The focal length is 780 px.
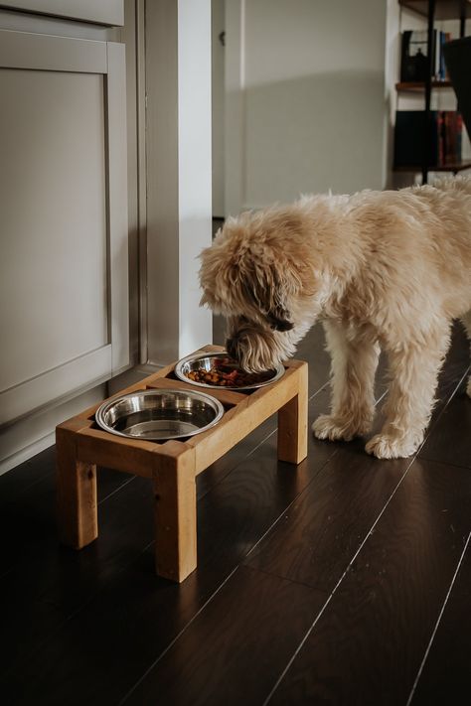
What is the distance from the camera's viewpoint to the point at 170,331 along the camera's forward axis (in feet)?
8.41

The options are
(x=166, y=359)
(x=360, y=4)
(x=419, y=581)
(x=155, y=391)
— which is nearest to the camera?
(x=419, y=581)

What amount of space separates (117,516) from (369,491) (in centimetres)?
66

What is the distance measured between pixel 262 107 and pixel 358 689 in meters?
4.96

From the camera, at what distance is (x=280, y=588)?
1631 millimetres

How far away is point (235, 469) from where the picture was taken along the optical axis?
2.20m

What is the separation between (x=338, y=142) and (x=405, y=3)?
996 mm

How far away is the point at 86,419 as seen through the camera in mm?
1771

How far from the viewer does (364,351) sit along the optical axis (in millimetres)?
2383

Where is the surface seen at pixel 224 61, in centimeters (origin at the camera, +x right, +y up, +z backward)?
(-9, 223, -599)

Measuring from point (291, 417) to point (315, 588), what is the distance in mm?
642

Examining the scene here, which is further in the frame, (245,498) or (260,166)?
(260,166)

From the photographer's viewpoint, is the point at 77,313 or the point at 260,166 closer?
the point at 77,313

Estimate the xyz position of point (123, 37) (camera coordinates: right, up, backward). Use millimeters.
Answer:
(-330, 932, -2314)

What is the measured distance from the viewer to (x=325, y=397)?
2762 millimetres

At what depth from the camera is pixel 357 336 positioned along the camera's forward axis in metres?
2.21

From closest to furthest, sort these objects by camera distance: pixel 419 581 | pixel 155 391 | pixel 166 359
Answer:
pixel 419 581
pixel 155 391
pixel 166 359

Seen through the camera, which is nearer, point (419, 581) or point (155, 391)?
point (419, 581)

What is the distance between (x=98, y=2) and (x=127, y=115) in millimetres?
365

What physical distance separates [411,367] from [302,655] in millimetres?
987

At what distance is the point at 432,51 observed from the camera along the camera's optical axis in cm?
516

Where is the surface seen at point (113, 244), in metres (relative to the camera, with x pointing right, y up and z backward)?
(-0.36, 0.32, -2.29)

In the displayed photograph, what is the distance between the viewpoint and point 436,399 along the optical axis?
8.79 ft
